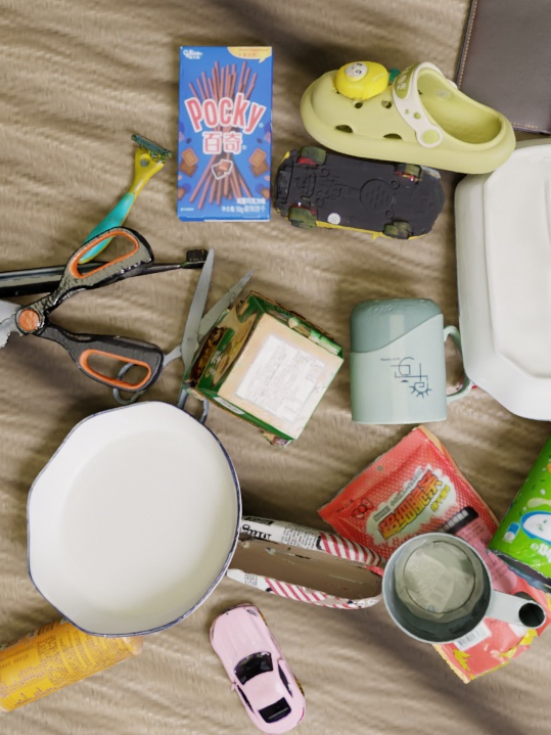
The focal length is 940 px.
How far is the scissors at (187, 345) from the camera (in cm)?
86.4
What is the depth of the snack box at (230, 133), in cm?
85.8
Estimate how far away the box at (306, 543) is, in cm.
81.7
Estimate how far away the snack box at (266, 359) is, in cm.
80.9
